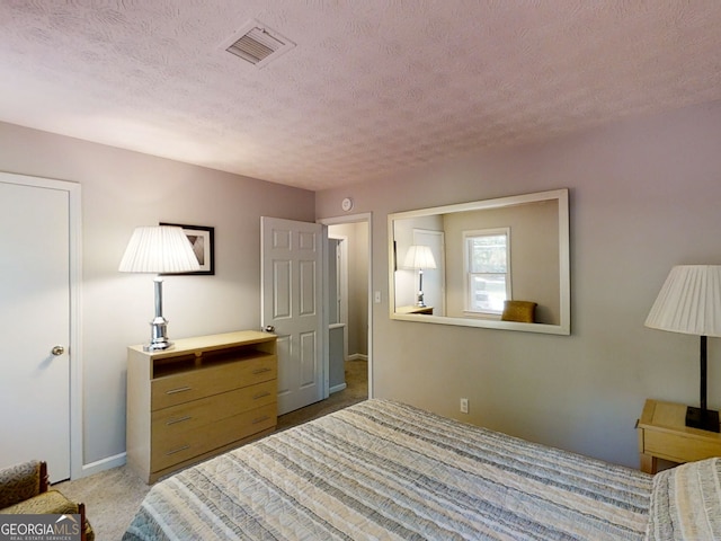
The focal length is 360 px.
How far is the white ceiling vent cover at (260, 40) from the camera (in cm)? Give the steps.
Edges: (224, 48), (295, 43)
Real size: about 29.1 cm
Size in the image = sqrt((295 - 224)^2 + (48 - 43)^2) = 71 px
Depth = focal length * real size / size in the image = 360 * 29.1 / 71 = 147.5 cm
